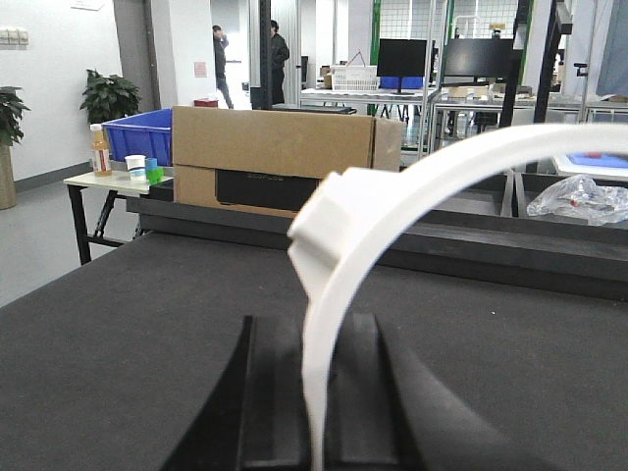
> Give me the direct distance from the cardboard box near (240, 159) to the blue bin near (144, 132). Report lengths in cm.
86.7 cm.
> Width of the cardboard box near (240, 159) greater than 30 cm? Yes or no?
No.
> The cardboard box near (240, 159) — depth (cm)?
103.9 cm.
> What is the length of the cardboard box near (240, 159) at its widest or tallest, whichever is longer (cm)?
49.8 cm.
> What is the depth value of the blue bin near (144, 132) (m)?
1.756 m.
